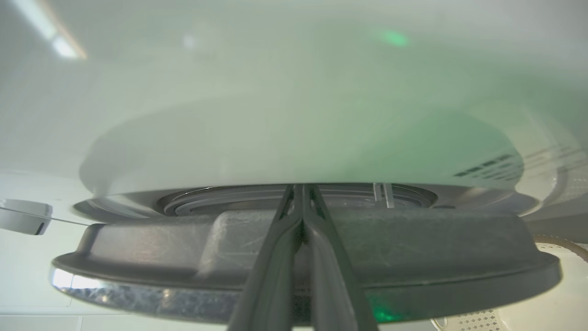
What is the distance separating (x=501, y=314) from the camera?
0.397 metres

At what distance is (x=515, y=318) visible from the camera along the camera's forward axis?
377 millimetres
